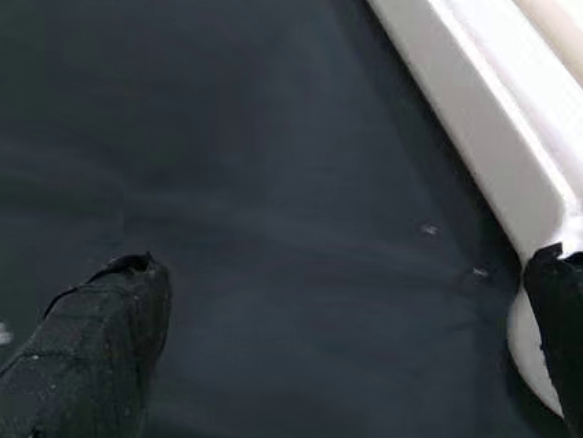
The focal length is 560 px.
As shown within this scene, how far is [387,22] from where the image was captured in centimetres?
25.5

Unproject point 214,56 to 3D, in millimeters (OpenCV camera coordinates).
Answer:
(-35, -73, 252)

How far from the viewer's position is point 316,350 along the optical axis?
16.9 centimetres

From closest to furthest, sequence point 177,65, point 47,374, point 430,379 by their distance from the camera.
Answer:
point 47,374
point 430,379
point 177,65

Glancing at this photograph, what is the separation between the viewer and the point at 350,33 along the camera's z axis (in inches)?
10.46

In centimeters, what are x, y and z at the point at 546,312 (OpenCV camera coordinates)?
(4.4, 1.6, 9.4)

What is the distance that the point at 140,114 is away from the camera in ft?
0.753

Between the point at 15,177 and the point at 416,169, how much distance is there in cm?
15.1

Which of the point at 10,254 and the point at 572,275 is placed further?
the point at 10,254

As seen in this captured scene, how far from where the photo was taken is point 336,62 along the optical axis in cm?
25.2

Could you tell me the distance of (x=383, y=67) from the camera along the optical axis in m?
0.251

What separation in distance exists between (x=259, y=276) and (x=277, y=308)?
0.043 feet

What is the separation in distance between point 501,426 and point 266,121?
14.0cm

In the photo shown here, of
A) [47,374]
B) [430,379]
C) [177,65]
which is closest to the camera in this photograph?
[47,374]

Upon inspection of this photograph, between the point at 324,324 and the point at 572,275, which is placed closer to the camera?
the point at 572,275

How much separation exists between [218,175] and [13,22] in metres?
0.140

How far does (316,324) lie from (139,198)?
81 millimetres

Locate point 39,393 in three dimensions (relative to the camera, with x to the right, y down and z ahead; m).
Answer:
(-0.028, 0.020, 0.063)

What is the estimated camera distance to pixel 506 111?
17.8cm

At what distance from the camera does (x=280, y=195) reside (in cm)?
20.6

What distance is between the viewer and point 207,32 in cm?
26.3

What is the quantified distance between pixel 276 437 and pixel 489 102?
126 mm

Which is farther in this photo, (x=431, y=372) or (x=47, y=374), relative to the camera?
(x=431, y=372)
